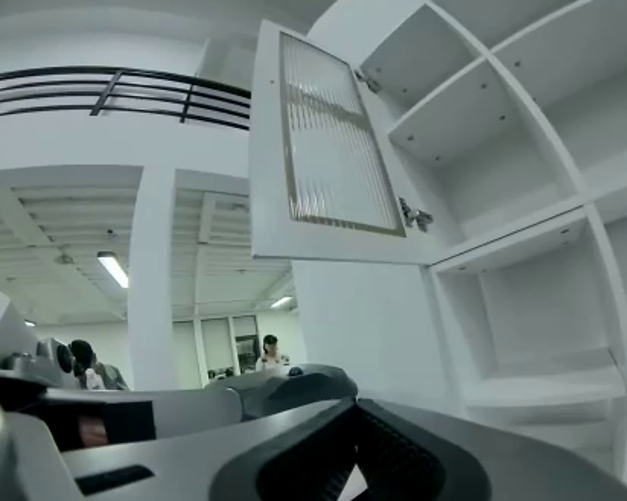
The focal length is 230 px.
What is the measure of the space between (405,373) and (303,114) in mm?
793

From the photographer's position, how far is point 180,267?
3134mm

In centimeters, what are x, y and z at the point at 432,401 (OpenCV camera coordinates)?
(36.9, 47.5, 56.4)

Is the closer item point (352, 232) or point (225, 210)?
point (352, 232)

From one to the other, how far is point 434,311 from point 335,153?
1.038 feet

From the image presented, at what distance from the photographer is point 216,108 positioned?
2.09 meters

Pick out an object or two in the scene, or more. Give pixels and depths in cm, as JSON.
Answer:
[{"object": "cabinet door", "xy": [323, 153], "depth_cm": 35.3}]

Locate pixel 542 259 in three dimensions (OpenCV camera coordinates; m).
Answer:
(0.488, -0.001, 0.351)

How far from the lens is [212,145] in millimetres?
1635

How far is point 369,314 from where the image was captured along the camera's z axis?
0.87 meters

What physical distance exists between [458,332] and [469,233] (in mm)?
298

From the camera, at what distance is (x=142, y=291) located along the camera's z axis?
1078 mm

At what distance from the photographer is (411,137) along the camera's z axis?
0.49 metres

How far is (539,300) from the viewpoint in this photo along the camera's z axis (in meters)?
0.34

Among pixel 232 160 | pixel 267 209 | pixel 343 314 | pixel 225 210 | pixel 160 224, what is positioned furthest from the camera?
pixel 225 210

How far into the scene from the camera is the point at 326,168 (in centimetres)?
34.1

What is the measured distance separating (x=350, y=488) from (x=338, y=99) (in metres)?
0.98

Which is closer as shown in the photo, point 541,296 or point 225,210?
point 541,296
